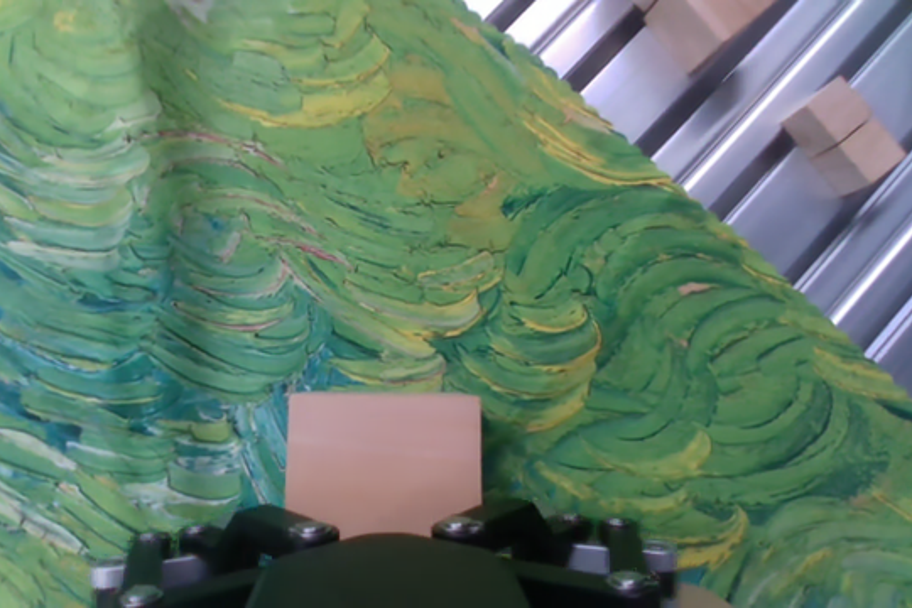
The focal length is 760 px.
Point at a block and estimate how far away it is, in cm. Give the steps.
Location: (835, 112)
Edges: (811, 98), (845, 138)
Size in pixels = √((845 − 811)² + (138 − 98)²) = 52 px
Actual size ≈ 2.0 cm
Depth = focal length × actual size ÷ size in pixels = 760 × 2.0 ÷ 52 = 29.2 cm
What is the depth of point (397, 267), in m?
0.302
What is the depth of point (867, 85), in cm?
32.4
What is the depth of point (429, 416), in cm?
23.8
